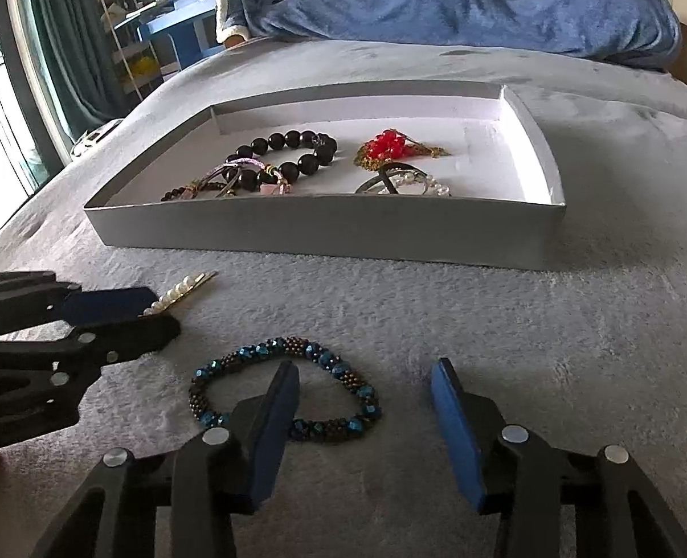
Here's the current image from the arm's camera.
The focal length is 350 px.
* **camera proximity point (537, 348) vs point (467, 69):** Point (537, 348)
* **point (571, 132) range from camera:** 9.8 in
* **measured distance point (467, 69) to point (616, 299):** 18.0 in
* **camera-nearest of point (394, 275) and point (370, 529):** Point (370, 529)
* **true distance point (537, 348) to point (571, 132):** 9.7 in
